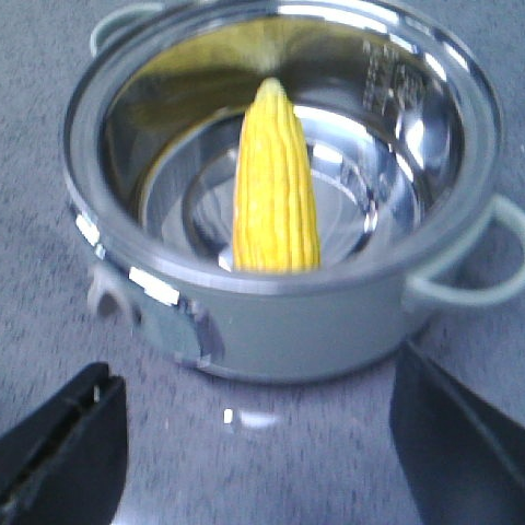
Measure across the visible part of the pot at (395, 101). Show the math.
Physical span ≈ 20.5 cm
Edge pixels: (72, 199), (492, 182)
Span in the image = √((492 − 72)² + (199 − 182)²) = 420 px
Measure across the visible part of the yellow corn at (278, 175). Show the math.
Physical span ≈ 4.5 cm
Edge pixels: (236, 175), (310, 175)
Span in the image = 310 − 236 = 74 px
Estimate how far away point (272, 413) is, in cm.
33.8
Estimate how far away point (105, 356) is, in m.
0.365
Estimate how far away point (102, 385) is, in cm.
10.1
